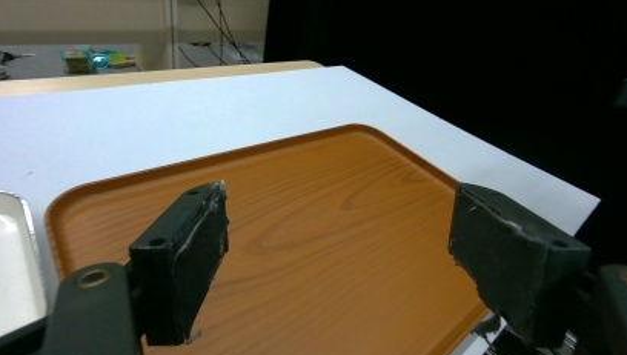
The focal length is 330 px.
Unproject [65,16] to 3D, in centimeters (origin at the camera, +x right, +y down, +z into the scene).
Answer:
(-73.7, -48.0, 98.4)

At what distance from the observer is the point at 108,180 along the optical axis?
0.286m

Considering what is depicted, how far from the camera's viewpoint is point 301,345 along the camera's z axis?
21.5cm

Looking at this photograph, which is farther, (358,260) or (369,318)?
(358,260)

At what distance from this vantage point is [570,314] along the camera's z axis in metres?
0.067

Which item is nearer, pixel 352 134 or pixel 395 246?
pixel 395 246

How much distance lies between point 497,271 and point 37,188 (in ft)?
1.120

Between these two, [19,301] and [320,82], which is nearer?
[19,301]

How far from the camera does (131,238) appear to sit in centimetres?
25.4

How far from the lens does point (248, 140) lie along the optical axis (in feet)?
1.317

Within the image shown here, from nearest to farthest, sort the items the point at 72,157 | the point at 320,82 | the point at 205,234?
the point at 205,234
the point at 72,157
the point at 320,82

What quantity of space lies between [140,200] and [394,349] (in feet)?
0.772

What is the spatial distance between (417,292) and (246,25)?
1.614 m

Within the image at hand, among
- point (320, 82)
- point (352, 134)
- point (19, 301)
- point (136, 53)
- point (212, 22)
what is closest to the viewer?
point (19, 301)

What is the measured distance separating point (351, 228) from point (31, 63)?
2259 mm

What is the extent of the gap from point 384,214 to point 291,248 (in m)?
0.110

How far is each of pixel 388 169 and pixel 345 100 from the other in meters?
0.196

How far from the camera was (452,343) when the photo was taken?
234 millimetres

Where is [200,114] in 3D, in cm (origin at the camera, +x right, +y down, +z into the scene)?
(-14.6, -8.1, 43.1)

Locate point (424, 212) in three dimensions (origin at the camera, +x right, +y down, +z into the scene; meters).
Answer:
(0.117, 0.037, 0.351)

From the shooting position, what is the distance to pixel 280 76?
23.35 inches

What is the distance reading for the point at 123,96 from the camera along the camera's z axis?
43.1cm

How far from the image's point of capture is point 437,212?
1.165ft
